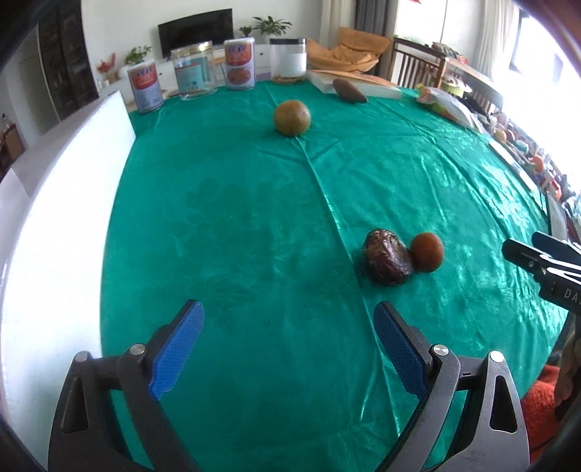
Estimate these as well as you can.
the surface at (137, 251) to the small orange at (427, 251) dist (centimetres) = 24.2
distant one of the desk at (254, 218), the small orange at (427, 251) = desk
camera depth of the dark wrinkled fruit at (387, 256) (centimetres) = 14.0
